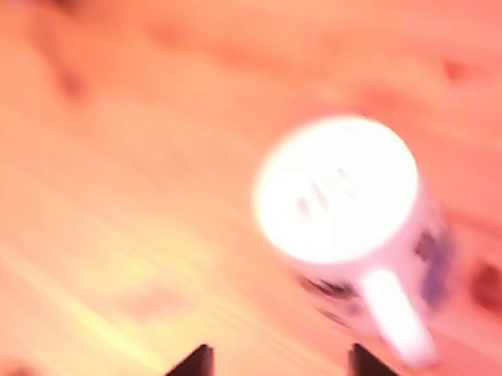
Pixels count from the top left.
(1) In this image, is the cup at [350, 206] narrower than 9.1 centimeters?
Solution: Yes.
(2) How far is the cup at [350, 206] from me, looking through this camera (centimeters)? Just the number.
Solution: 28.9
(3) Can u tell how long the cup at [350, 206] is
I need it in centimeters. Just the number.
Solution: 11.3
